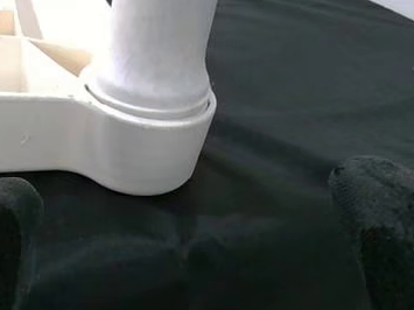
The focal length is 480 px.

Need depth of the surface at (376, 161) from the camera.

around 97 millimetres

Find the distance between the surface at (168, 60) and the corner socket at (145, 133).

around 28 millimetres

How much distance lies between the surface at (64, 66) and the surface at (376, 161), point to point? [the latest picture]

around 145 millimetres

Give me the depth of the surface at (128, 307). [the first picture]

around 162 millimetres

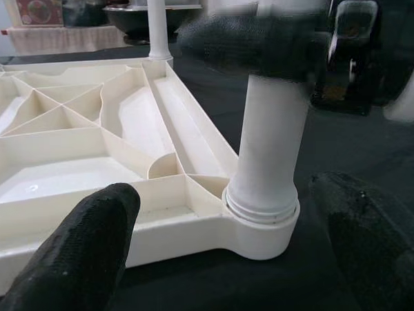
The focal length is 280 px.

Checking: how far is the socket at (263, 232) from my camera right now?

around 179 millimetres

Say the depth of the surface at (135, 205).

around 96 millimetres

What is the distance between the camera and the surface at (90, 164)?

around 259 millimetres

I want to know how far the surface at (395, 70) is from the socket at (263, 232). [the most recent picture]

around 115 millimetres

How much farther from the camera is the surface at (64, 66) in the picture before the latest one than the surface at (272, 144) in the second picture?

39 millimetres

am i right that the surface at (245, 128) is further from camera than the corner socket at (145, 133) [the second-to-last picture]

yes

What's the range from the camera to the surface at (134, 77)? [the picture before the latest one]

around 169 millimetres

